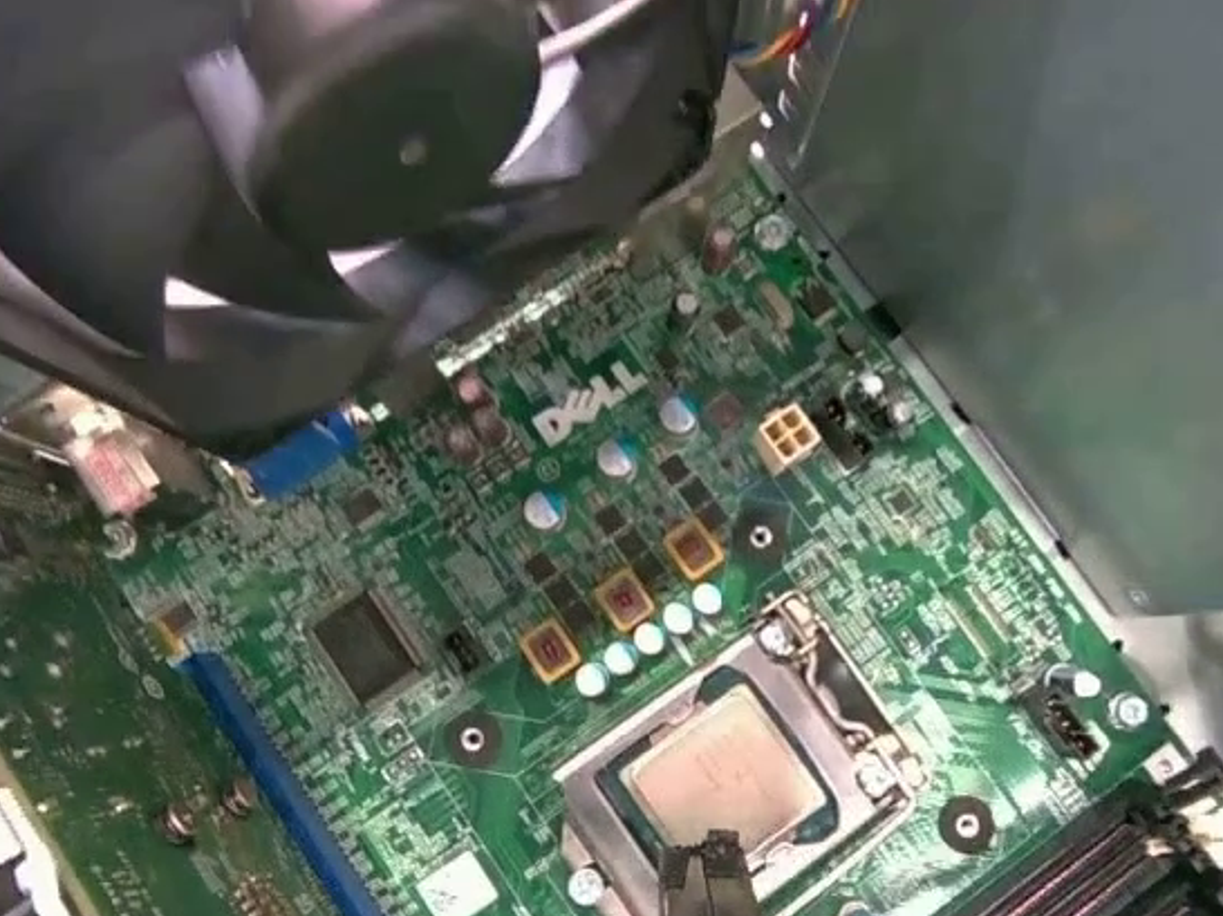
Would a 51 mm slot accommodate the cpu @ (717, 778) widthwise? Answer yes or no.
Yes
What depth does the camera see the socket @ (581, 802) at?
Approximately 181 mm
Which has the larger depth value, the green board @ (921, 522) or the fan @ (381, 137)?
The green board
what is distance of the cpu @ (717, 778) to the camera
Approximately 182 mm
